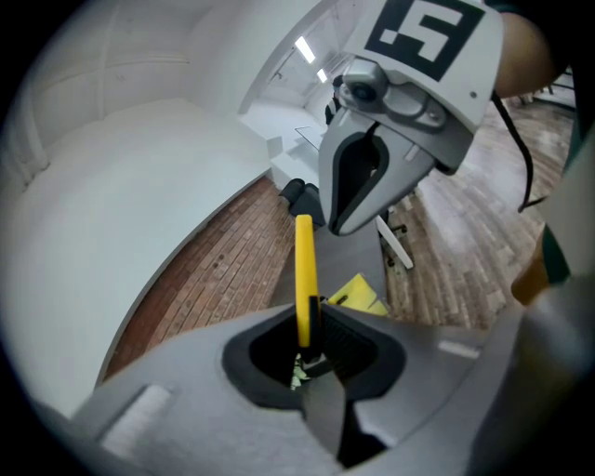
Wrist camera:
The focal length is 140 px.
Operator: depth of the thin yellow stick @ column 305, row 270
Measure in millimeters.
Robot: 111 mm from the camera.
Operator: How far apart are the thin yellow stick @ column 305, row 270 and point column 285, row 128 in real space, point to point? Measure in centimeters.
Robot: About 299.0 cm apart.
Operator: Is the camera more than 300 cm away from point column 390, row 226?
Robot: No
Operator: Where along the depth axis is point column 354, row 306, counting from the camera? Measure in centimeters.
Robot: Point column 354, row 306 sits about 41.5 cm away.
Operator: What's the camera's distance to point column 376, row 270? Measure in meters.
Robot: Looks like 0.445 m.
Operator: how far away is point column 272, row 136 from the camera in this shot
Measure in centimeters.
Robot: The depth is 139.5 cm.
